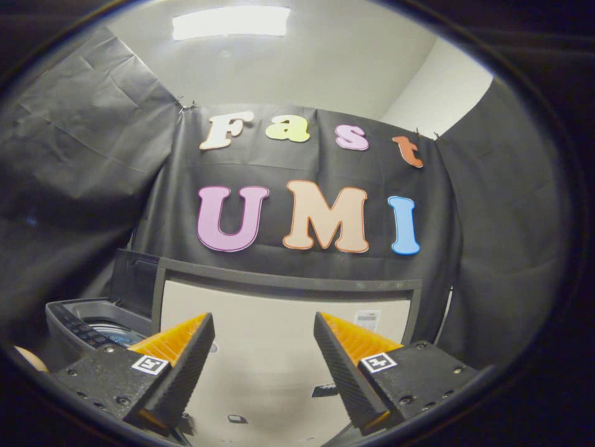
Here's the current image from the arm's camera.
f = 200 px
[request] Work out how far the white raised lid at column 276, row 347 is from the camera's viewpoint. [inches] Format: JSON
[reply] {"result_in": 8.1}
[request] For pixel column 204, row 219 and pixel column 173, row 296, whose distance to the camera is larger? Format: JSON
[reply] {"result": "pixel column 204, row 219"}
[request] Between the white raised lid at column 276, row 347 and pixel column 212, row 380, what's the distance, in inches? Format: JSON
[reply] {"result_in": 4.5}
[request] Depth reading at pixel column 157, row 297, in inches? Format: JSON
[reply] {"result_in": 8.4}
